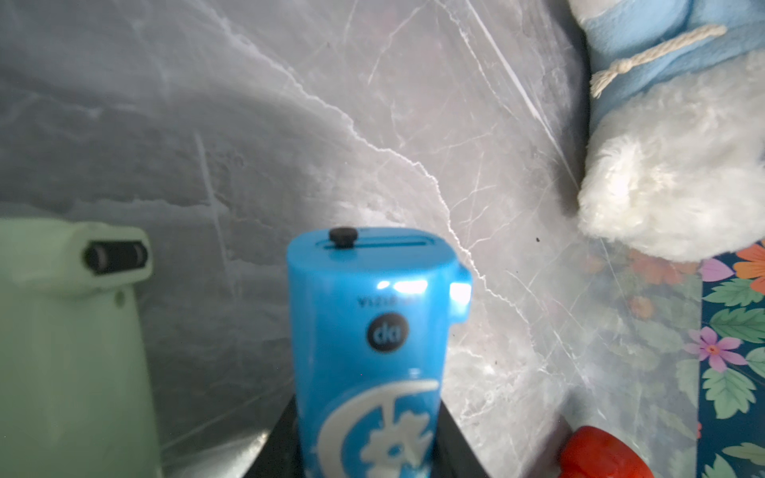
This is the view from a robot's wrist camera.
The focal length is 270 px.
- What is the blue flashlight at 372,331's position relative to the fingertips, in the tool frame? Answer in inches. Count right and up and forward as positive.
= (0.0, 1.9, -0.9)
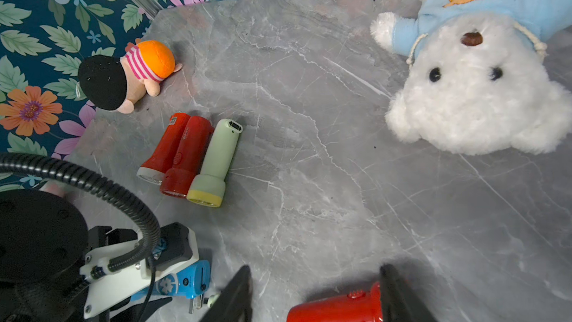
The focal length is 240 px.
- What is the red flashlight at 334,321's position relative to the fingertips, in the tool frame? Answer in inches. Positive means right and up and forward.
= (0.8, -5.6, 2.4)
